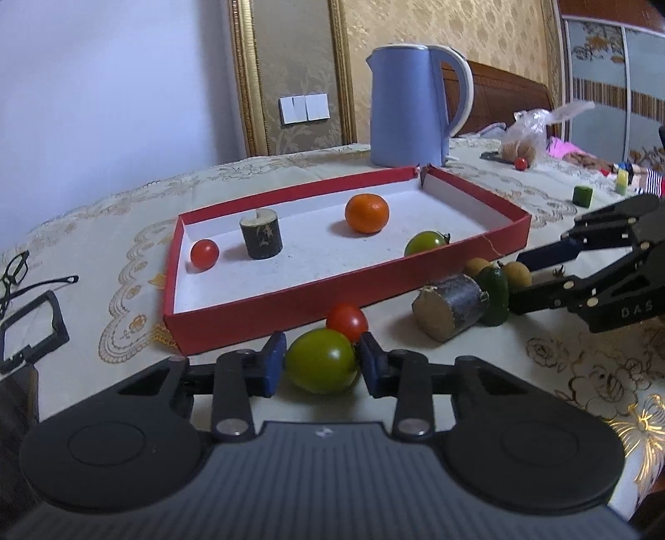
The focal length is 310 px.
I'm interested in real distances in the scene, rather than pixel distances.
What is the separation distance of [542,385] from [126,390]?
0.19m

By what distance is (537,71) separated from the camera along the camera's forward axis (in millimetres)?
1666

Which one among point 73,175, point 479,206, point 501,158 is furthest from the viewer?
point 73,175

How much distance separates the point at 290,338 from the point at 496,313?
0.436 feet

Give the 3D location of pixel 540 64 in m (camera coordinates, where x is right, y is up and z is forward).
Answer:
(1.768, 1.621, 1.658)

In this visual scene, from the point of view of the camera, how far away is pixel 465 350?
0.542 feet

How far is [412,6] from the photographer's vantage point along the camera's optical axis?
39.00 inches

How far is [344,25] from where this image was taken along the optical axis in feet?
2.78

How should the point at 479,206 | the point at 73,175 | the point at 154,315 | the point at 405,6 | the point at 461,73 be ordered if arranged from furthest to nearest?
the point at 405,6 > the point at 73,175 > the point at 461,73 > the point at 479,206 > the point at 154,315

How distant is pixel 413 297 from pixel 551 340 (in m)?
0.10

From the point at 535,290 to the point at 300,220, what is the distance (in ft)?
0.81

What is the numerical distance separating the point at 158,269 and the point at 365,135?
3.399ft

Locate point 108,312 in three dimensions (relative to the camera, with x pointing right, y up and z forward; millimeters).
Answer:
(-189, -44, 223)

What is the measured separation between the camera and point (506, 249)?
24.2 cm

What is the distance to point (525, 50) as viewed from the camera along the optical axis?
150.1 cm

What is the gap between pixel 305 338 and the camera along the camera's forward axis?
140 mm

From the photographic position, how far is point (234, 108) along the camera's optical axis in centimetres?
87.1

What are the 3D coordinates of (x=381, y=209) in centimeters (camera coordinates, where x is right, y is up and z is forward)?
(5.6, 5.1, 29.3)

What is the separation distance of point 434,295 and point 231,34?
3.111ft

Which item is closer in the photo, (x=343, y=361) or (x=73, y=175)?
(x=343, y=361)

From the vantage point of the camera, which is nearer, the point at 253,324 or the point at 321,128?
the point at 253,324

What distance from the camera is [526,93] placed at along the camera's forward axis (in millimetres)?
1535

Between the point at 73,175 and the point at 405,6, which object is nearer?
the point at 73,175
